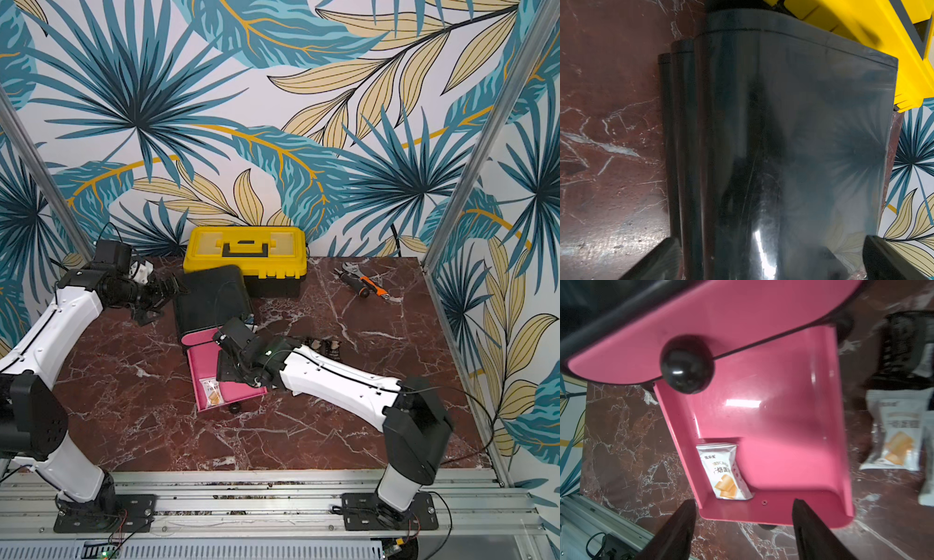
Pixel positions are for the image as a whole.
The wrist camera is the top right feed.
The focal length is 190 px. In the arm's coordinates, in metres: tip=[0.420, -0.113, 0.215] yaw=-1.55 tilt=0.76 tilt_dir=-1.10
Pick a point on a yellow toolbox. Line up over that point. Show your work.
Yellow toolbox: at (854, 8)
Where the gripper would land: (757, 232)
Gap right in the image ~ 0.110 m
Gap up in the image ~ 0.136 m
Image right, in the arm's axes = (cos(yaw), sin(yaw)) = (cos(-1.55), sin(-1.55)) = (0.021, -1.000)
Image up, in the arm's axes = (-sin(yaw), cos(yaw)) = (1.000, 0.021)
Move = gap right * image right + gap up * image up = 0.110 * (0.021, -1.000) + 0.136 * (1.000, 0.021) = (0.138, -0.107) m
Goal = tip + move = (0.420, -0.113) + (0.138, -0.107) = (0.558, -0.220) m
Length of the move = sqrt(0.138**2 + (-0.107)**2) = 0.175 m
Lined up before the move (within 0.02 m)? 0.175 >= 0.02, so no
